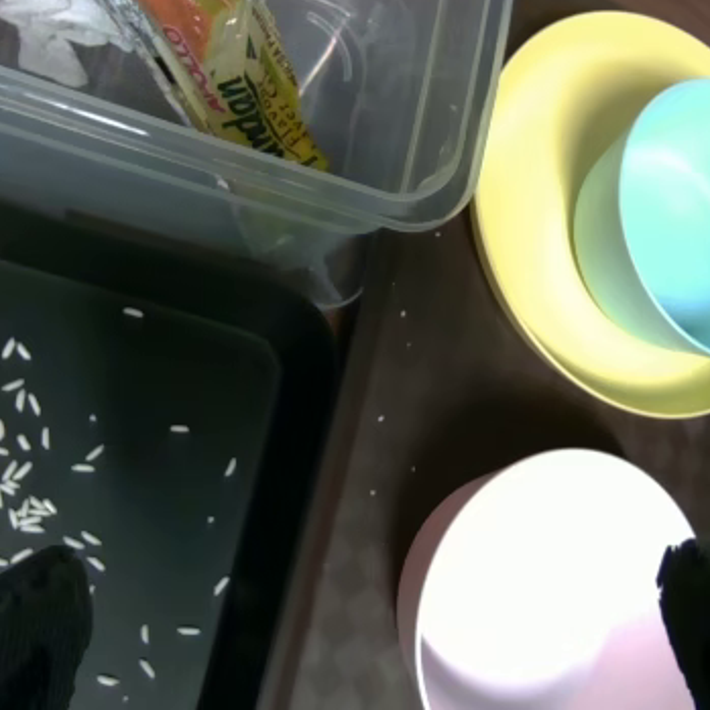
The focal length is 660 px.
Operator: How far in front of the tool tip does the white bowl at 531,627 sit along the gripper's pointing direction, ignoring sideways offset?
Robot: That'd be 0.117 m.
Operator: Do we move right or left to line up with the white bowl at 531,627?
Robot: Pretty sure it's right.
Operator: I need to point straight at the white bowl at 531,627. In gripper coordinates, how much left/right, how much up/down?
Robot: You'd move 0.065 m to the right and 0.145 m down.
